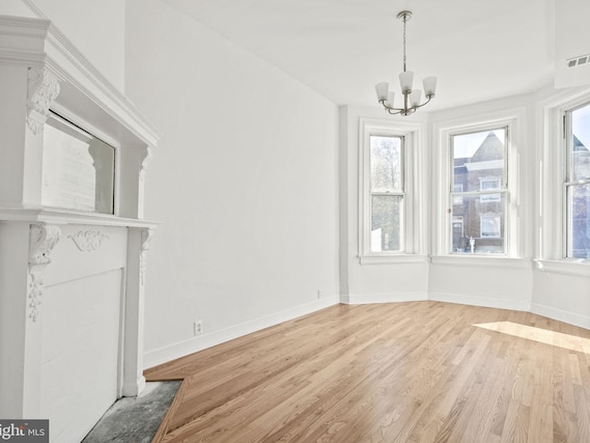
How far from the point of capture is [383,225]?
213 inches

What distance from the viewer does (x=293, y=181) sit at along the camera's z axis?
4359mm

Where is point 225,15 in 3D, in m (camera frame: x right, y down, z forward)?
(-0.60, -1.78, 3.13)

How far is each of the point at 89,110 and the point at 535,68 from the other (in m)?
4.40

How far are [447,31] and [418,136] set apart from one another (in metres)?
2.23

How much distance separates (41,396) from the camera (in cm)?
150

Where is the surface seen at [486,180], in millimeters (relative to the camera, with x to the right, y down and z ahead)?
(2733, -590, 5000)

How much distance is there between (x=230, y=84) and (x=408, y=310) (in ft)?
11.3

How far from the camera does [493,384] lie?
7.88 feet

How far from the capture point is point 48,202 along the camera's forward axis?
5.18 ft

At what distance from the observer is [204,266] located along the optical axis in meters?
3.24

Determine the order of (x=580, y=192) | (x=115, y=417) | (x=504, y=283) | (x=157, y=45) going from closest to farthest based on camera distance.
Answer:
(x=115, y=417) < (x=157, y=45) < (x=580, y=192) < (x=504, y=283)

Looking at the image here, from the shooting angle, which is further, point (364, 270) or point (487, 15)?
point (364, 270)

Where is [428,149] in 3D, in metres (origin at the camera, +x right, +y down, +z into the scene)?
(2.04, -1.09, 5.37)

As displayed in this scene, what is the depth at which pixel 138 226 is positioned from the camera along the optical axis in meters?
2.21

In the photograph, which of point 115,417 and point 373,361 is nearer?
point 115,417

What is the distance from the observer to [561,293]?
409 centimetres

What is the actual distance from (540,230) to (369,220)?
2.18 metres

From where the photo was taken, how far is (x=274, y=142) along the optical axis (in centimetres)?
408

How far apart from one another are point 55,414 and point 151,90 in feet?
7.29

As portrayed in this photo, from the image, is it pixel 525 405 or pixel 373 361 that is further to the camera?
pixel 373 361

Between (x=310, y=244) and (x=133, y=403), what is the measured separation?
2.82m

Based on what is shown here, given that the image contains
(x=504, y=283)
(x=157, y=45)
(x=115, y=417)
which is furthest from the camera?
(x=504, y=283)
